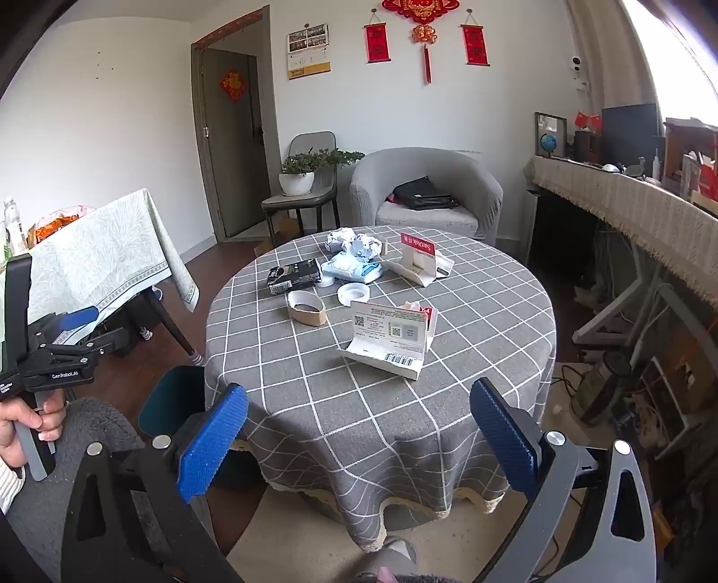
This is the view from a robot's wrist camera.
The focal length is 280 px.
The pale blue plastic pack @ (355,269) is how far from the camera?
14.4 inches
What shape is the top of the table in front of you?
The tabletop is round.
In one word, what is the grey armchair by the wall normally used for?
Sitting
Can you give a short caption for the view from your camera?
Cluttered table in a living room
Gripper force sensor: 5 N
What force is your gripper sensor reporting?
5 N
